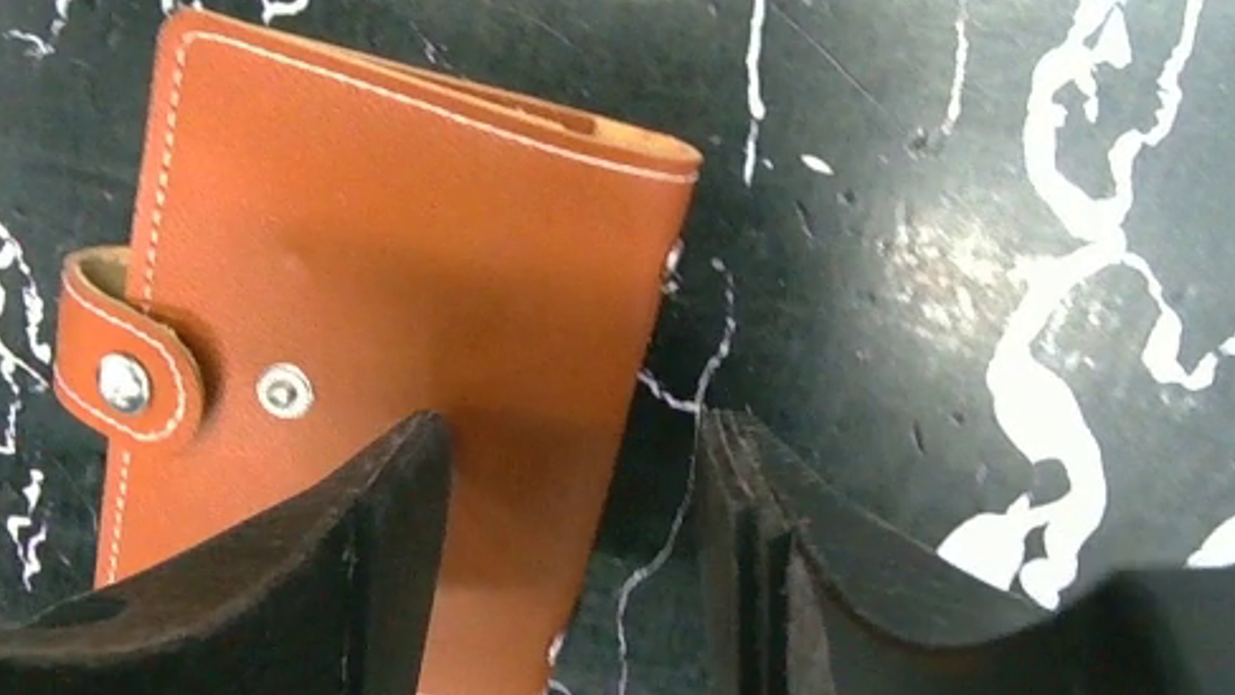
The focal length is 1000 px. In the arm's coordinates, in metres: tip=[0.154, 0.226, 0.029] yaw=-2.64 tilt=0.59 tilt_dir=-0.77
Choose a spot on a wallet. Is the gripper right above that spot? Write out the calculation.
Wallet: pixel (379, 242)
Where the gripper would land: (571, 428)
Offset right in the picture ≈ -0.027 m
Offset up in the picture ≈ 0.028 m
Picture right, in the arm's axes = (cos(yaw), sin(yaw)) = (cos(-2.64), sin(-2.64)) = (-0.877, -0.481)
Picture up, in the arm's axes = (-sin(yaw), cos(yaw)) = (0.481, -0.877)
Move = offset right · picture right + offset up · picture up = -0.027 · (-0.877, -0.481) + 0.028 · (0.481, -0.877) = (0.037, -0.012) m
Target = tip + move = (0.154, 0.226) + (0.037, -0.012) = (0.191, 0.214) m
Length of the move = √(0.037² + (-0.012)²) = 0.039 m
Lined up (within 0.02 m)? 0.039 ≥ 0.02, so no
